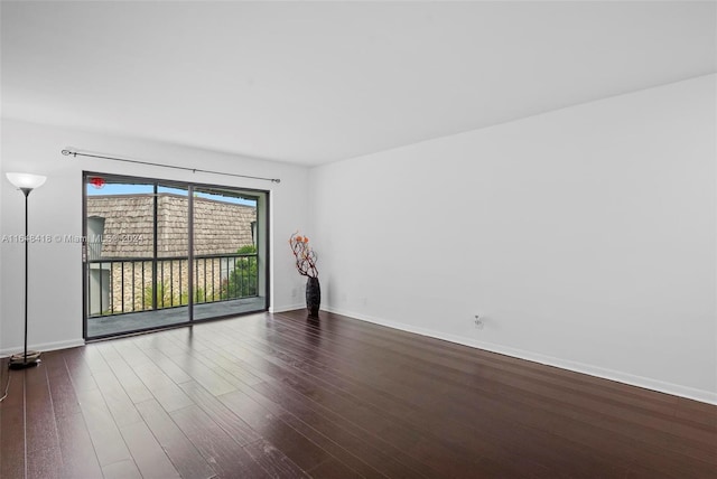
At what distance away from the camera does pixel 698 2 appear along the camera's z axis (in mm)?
1828

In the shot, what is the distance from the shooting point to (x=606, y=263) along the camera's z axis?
10.1 ft

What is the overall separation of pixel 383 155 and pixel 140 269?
4.27 meters

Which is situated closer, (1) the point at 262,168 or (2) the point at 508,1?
(2) the point at 508,1

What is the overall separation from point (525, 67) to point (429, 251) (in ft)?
7.89

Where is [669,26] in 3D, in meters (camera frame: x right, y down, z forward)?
(1.85, -1.27, 2.03)

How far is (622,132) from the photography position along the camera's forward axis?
3.00m

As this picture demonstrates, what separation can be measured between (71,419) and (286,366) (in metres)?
1.61

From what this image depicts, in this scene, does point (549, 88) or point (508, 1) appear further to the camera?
point (549, 88)

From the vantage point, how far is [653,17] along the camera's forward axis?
1946 mm

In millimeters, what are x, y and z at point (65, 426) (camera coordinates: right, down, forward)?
(-1947, 1247, 2264)

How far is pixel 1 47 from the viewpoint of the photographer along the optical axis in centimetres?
220

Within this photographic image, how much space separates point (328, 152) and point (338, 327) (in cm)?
256

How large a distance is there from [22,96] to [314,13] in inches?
115

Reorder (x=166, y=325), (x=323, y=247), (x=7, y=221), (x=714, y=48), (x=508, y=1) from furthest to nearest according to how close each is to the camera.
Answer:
1. (x=323, y=247)
2. (x=166, y=325)
3. (x=7, y=221)
4. (x=714, y=48)
5. (x=508, y=1)

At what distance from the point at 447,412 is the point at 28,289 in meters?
4.41

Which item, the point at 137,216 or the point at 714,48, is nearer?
the point at 714,48

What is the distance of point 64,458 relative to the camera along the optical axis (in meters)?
1.95

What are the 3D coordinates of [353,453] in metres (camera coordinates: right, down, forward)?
(-0.03, 1.26, 2.00)

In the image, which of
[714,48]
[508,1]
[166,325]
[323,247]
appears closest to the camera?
[508,1]

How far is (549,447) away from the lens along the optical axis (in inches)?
81.2

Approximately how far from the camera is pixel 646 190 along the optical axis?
9.50 feet

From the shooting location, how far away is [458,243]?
414cm
